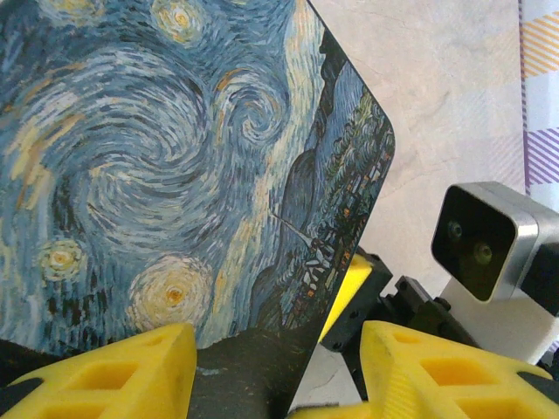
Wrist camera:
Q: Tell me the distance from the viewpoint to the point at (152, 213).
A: It's roughly 3.5in from the lens.
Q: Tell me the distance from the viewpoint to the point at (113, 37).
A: It's roughly 3.2in from the lens.
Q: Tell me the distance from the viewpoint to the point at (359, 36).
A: It's roughly 10.4in from the lens.
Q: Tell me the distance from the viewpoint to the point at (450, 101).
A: It's roughly 14.1in from the lens.
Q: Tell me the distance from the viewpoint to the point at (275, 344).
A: It's roughly 4.6in from the lens.
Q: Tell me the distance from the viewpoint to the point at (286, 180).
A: It's roughly 4.6in from the lens.
